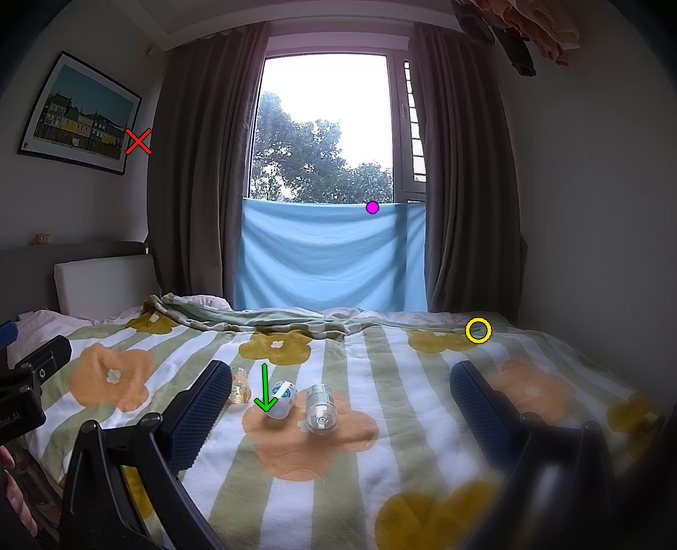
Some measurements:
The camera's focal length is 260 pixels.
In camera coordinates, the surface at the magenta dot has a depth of 1.39 m.
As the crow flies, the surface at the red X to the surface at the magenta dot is 1.47 m.
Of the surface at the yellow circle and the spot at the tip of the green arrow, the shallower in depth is the spot at the tip of the green arrow.
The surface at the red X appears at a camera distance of 0.99 m.
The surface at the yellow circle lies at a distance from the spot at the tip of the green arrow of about 0.84 m.
